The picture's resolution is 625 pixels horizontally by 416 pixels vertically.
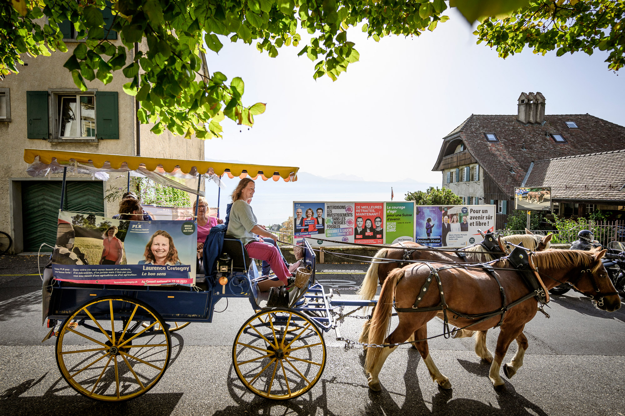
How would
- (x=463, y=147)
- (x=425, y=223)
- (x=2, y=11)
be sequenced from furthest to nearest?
1. (x=463, y=147)
2. (x=425, y=223)
3. (x=2, y=11)

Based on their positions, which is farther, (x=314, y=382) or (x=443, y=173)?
(x=443, y=173)

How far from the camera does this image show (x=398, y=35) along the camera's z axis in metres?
4.36

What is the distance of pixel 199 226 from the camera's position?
4.28 m

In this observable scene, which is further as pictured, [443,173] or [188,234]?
[443,173]

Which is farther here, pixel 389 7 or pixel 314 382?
pixel 389 7

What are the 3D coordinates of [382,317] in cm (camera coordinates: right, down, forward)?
(70, 110, 308)

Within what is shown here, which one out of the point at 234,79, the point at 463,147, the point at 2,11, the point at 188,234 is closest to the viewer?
the point at 234,79

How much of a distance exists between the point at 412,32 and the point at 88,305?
5098mm

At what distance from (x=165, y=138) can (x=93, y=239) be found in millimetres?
10252

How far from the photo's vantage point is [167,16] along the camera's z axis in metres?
2.21

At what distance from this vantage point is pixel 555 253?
11.0ft

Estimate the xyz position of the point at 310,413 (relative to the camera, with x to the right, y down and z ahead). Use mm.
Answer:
(-21, 1881, 2783)

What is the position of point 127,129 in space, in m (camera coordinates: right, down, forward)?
(-5.93, -2.53, 9.76)

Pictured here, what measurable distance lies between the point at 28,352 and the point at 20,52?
3958 millimetres

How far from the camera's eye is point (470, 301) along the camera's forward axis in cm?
306

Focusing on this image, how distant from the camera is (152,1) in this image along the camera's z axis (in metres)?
1.92

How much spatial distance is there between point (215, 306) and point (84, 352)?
80.7 inches

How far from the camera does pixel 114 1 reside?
3219 millimetres

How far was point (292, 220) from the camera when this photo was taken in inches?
366

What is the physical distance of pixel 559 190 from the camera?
17.1 metres

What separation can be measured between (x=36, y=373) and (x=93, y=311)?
105 cm

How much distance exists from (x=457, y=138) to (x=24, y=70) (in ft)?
87.7
